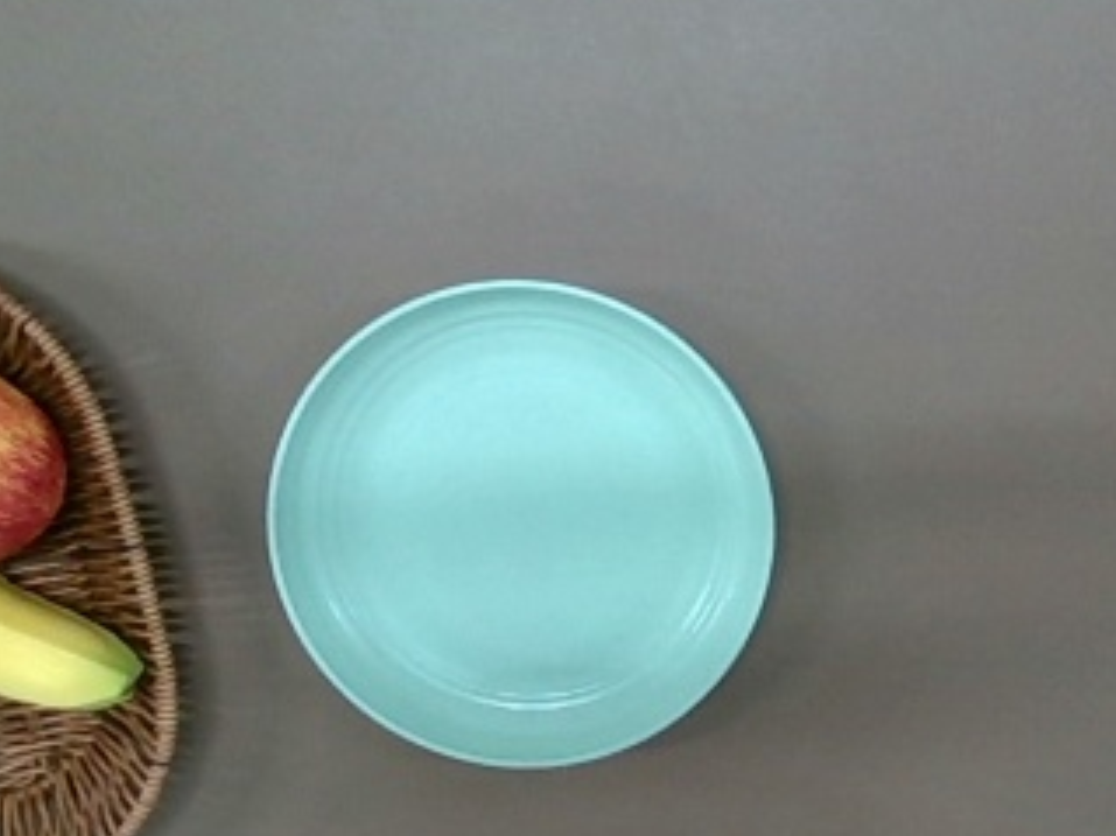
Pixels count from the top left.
**Question:** For a two-finger grasp, how wide is the pale mint-green plate?
**Answer:** 197mm

**Question:** Please tell me the depth of the brown wicker basket as seen from the camera.
**Answer:** 564mm

**Question:** Camera distance of the pale mint-green plate?
**Answer:** 553mm

